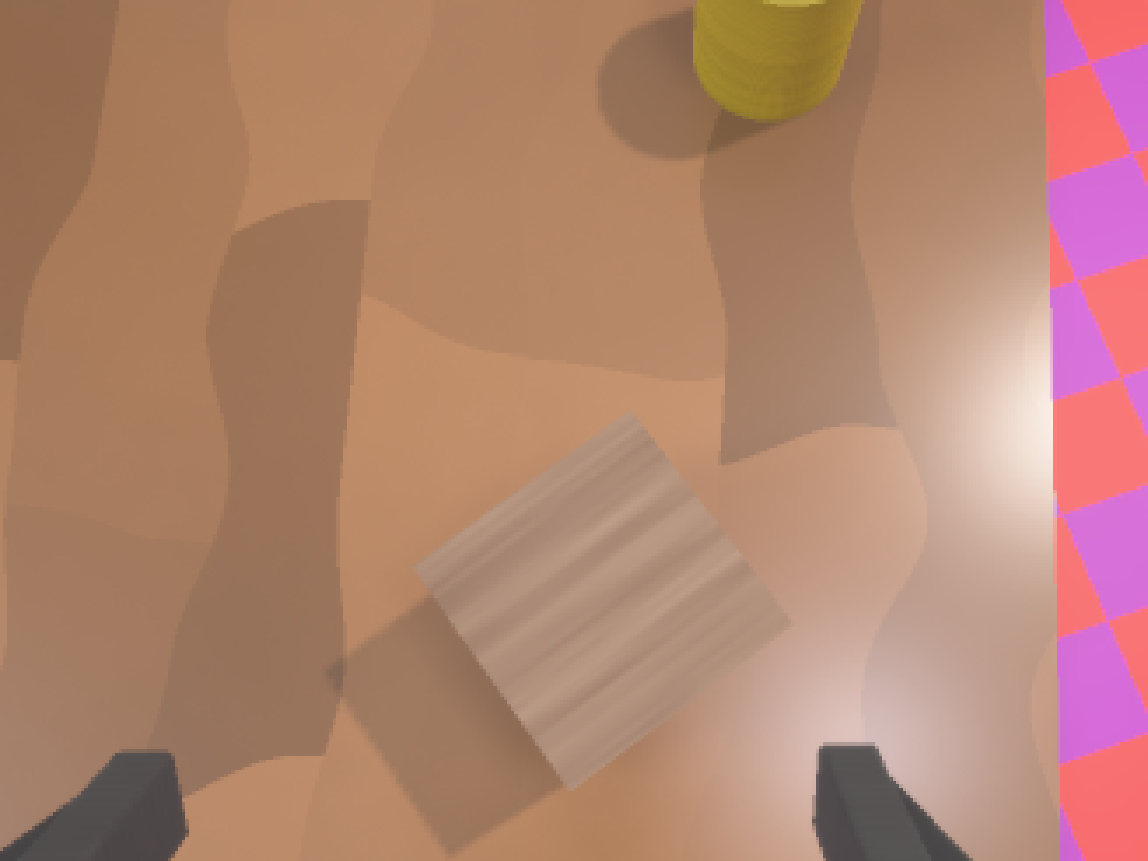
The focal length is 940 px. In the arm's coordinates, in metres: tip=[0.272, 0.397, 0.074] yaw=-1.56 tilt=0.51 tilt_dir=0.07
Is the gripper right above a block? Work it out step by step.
Block: at (600, 600)
Where the gripper would land: (568, 746)
Error right in the picture ≈ 0.009 m
Error up in the picture ≈ 0.028 m
Picture right, in the arm's axes = (cos(yaw), sin(yaw)) = (cos(-1.56), sin(-1.56)) = (0.011, -1.000)
Picture up, in the arm's axes = (-sin(yaw), cos(yaw)) = (1.000, 0.011)
Move = error right · picture right + error up · picture up = 0.009 · (0.011, -1.000) + 0.028 · (1.000, 0.011) = (0.028, -0.009) m
New position = tip + move = (0.272, 0.397) + (0.028, -0.009) = (0.300, 0.388) m
Length of the move = √(0.028² + (-0.009)²) = 0.029 m
Lined up (within 0.02 m)? 0.029 ≥ 0.02, so no
